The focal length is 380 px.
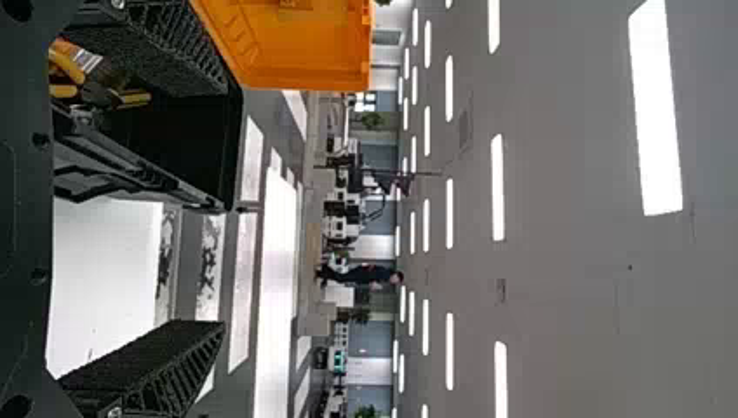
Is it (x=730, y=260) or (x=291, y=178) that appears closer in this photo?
(x=730, y=260)

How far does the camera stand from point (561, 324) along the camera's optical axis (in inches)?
119.99

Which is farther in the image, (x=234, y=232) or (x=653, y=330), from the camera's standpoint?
(x=234, y=232)

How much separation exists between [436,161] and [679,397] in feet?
22.15

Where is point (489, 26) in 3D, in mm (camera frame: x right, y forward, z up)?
(1614, 5015, 2412)

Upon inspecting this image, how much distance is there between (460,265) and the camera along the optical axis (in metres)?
6.22

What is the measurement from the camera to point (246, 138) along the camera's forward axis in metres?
3.45

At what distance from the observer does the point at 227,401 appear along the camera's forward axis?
10.148 feet

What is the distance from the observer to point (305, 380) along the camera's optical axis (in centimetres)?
772.7

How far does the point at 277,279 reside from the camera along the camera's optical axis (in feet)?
4.76

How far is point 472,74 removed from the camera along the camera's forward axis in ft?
19.21

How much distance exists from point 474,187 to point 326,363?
7.69 m

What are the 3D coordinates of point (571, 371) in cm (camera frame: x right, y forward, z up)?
(154.4, 285.3, -125.6)

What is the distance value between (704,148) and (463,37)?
17.688 feet

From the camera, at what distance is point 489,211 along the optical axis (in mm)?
4867

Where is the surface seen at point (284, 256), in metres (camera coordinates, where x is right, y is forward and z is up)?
(-0.354, 1.581, -0.208)

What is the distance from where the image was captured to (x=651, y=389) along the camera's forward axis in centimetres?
207.3

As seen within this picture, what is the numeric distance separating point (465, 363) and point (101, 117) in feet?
19.59

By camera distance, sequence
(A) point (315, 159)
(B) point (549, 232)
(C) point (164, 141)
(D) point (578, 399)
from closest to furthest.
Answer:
(C) point (164, 141)
(D) point (578, 399)
(B) point (549, 232)
(A) point (315, 159)

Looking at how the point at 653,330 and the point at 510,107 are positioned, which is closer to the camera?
the point at 653,330

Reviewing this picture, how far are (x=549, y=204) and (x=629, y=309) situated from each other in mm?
1240

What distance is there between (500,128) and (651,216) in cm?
268.7

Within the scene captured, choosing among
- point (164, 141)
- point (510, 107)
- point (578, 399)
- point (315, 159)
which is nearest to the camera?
point (164, 141)
